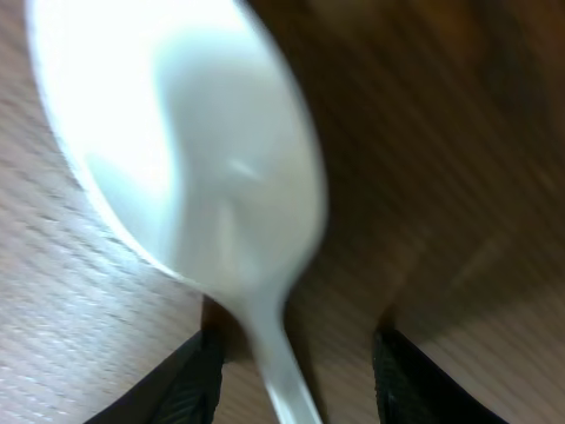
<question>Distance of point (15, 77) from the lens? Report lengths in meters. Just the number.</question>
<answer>0.066</answer>
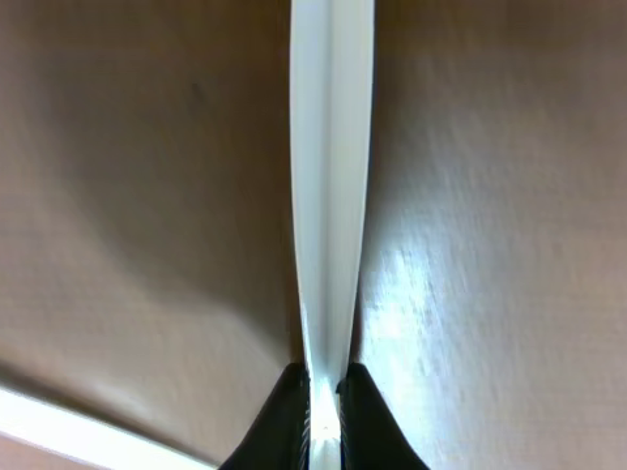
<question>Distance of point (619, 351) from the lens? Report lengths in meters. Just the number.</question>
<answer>0.098</answer>
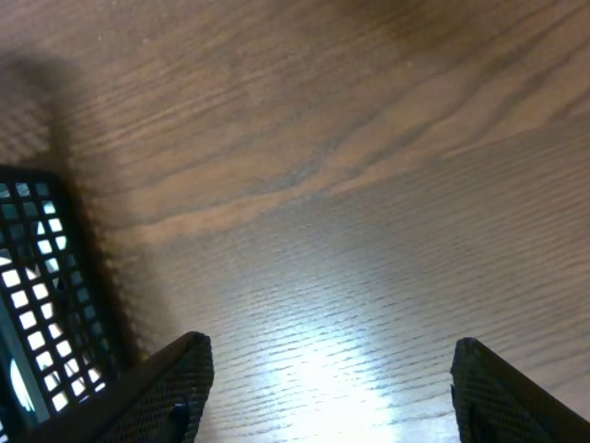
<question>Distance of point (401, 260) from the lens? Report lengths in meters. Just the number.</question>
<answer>0.252</answer>
